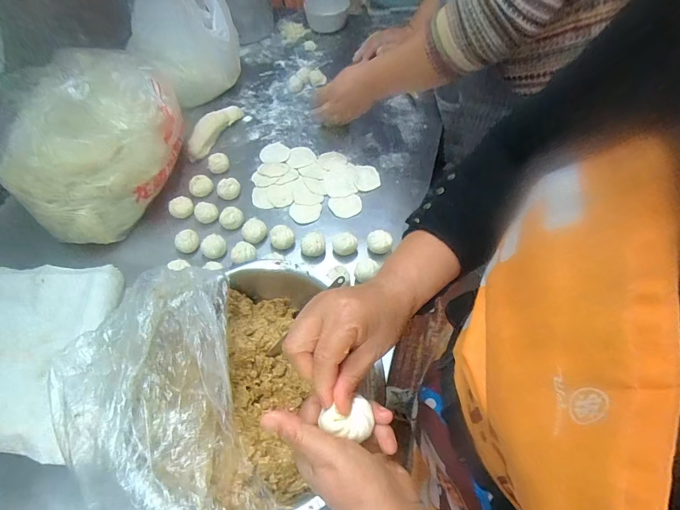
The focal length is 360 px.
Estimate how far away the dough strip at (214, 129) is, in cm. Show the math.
Opposite edges: (235, 106), (188, 157)
Physical size ≈ 14.8 cm
Size in pixels = √((235 − 188)² + (157 − 106)²) = 69 px
Depth = focal length × physical size ÷ size in pixels = 360 × 14.8 ÷ 69 = 77.2 cm
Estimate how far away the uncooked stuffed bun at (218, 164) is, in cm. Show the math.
Opposite edges: (207, 163), (230, 163)
Physical size ≈ 4.5 cm
Size in pixels = 230 − 207 = 23 px
Depth = focal length × physical size ÷ size in pixels = 360 × 4.5 ÷ 23 = 70.4 cm
